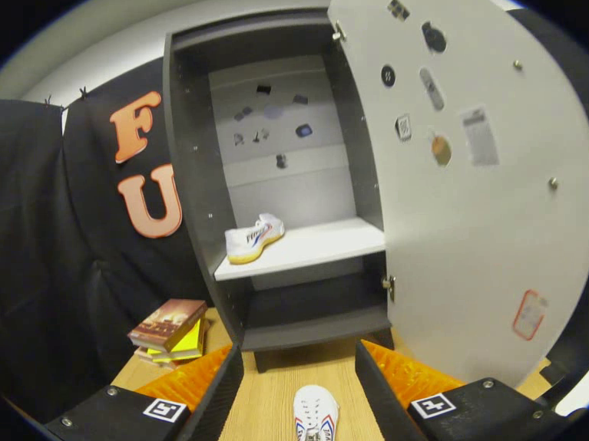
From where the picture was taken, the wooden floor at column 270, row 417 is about 344 millimetres away.
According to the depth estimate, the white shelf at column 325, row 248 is 454 millimetres from the camera.
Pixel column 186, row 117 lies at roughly 437 millimetres from the camera.
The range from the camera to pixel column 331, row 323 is 490 millimetres.
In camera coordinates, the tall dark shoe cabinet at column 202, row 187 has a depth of 482 millimetres.
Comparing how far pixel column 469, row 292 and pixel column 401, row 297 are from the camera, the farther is pixel column 401, row 297.
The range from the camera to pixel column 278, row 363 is 505 millimetres.
